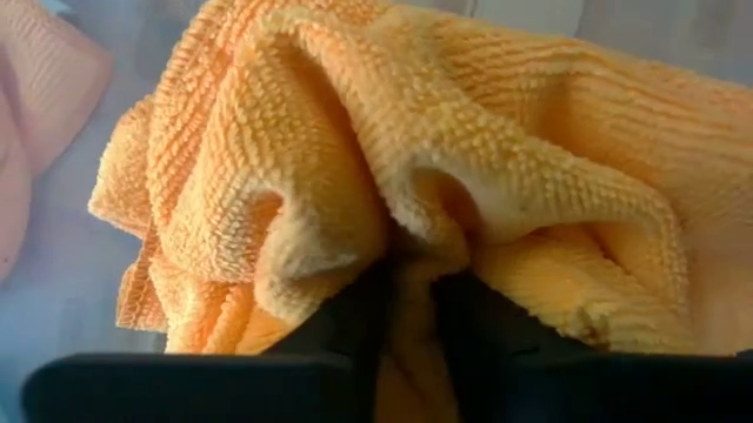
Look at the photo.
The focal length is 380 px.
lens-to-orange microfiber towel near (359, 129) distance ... 0.078 m
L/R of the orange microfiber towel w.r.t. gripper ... left
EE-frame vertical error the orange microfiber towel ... up: 0.045 m
